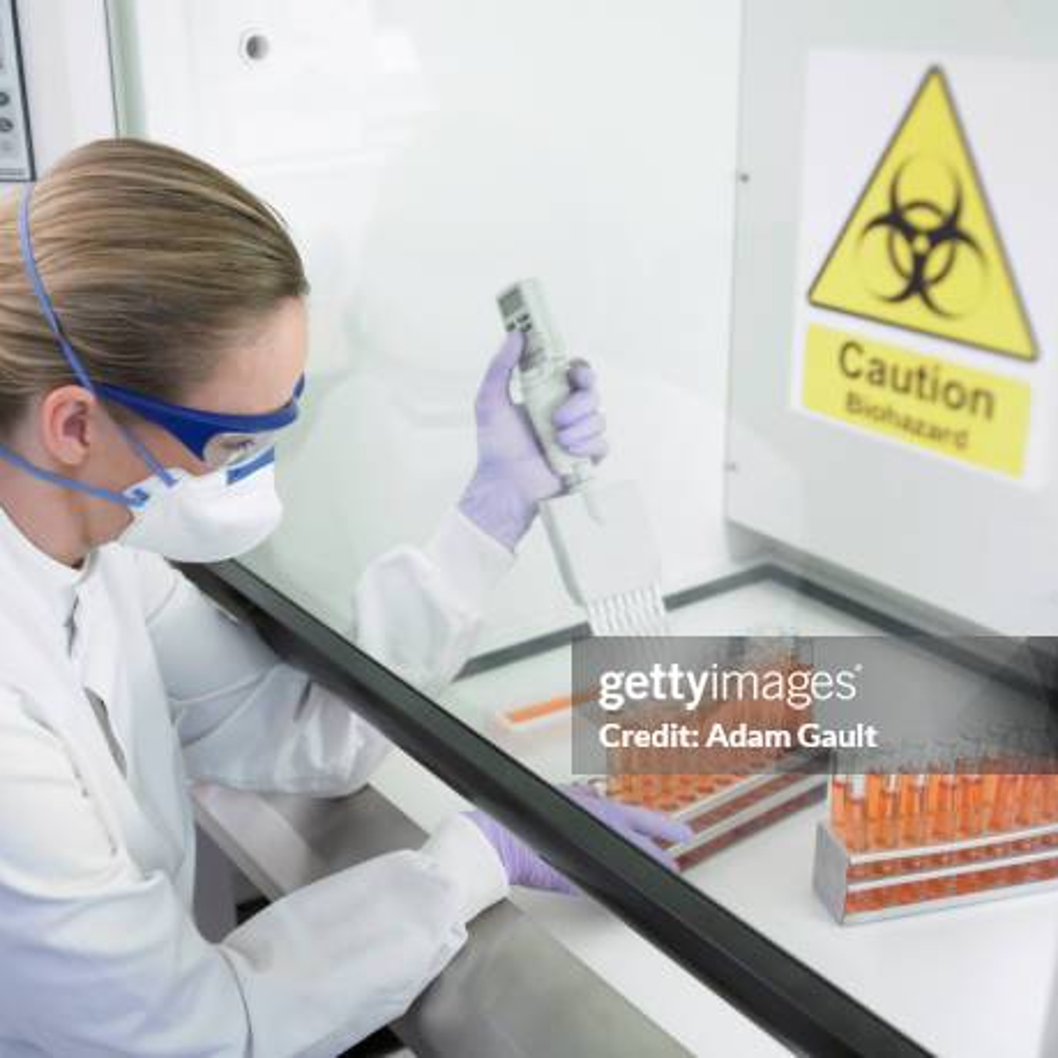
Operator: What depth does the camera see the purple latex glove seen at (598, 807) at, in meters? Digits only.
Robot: 1.303
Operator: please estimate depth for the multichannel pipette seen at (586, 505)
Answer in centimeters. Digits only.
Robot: 145.4
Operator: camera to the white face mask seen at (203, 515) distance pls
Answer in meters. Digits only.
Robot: 1.364
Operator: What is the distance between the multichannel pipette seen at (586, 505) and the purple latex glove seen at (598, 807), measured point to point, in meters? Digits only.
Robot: 0.240
